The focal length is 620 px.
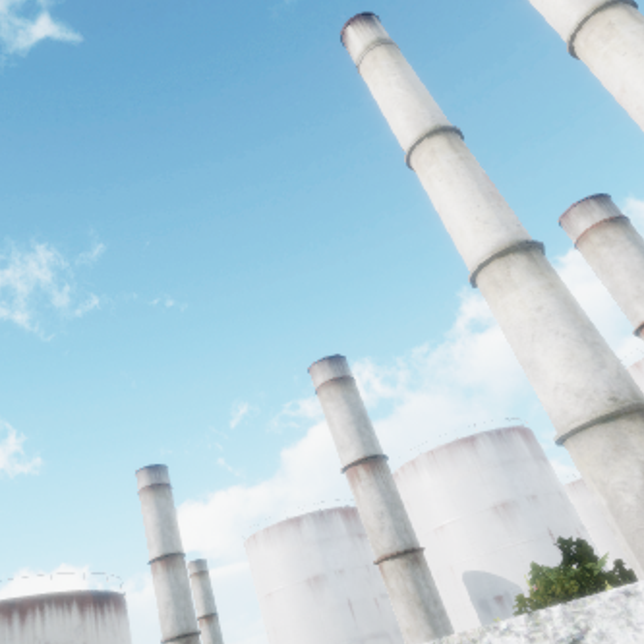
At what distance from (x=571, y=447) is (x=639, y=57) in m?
12.9

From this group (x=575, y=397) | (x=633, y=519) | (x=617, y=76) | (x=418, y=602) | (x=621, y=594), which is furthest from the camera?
(x=418, y=602)

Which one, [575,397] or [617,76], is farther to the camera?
[617,76]

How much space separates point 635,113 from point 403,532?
61278 millimetres

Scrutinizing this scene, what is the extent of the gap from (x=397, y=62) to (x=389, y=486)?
59024mm

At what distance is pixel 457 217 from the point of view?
24.3m

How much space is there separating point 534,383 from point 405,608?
190 ft

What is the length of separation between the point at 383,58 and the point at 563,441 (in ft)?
57.7

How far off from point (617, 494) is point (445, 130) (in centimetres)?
1434

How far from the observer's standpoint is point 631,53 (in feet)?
72.9

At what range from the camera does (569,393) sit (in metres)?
20.8

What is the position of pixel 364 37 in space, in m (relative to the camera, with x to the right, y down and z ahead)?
(1.74, -13.52, 28.96)

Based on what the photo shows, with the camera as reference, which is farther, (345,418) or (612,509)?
(345,418)

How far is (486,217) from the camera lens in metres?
23.7

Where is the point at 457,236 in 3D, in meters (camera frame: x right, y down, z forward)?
(4.74, -3.36, 24.37)

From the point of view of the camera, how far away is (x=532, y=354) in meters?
21.8

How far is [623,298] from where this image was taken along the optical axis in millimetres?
67538

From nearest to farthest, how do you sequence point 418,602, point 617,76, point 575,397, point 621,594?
1. point 621,594
2. point 575,397
3. point 617,76
4. point 418,602

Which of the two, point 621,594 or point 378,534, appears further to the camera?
point 378,534

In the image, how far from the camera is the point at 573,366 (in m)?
20.9

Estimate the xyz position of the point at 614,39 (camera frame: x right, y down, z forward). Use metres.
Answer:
(9.61, -9.81, 22.65)

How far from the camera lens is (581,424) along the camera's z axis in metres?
20.3

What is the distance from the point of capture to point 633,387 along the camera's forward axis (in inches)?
817
